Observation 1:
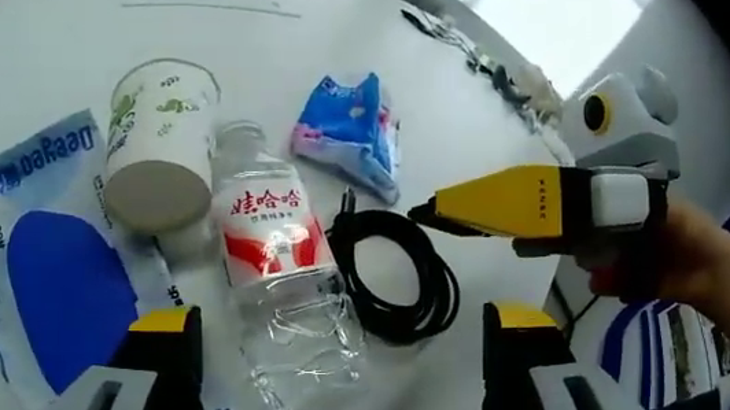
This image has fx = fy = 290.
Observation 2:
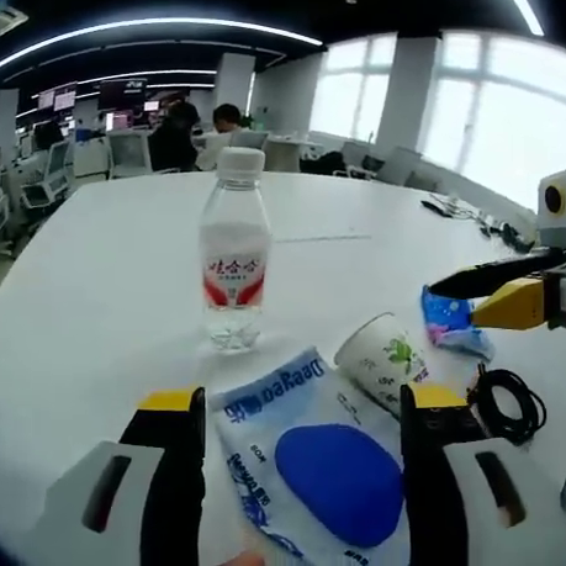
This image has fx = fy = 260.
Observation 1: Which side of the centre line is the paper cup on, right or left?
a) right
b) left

b

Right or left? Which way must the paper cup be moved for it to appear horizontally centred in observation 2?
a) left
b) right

a

